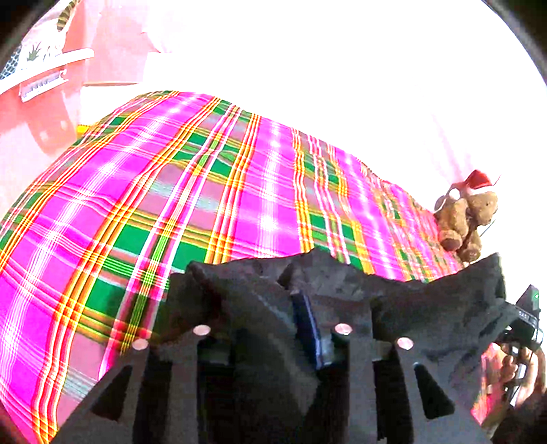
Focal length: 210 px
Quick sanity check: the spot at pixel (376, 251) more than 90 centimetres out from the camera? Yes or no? no
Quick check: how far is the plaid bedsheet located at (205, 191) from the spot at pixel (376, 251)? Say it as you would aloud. thirty-six centimetres
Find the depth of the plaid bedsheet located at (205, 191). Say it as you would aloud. thirty-one centimetres
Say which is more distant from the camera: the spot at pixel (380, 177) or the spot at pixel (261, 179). the spot at pixel (380, 177)
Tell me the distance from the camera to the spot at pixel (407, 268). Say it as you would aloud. forty-three centimetres
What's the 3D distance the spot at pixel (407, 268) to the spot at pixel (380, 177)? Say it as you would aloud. forty-seven centimetres
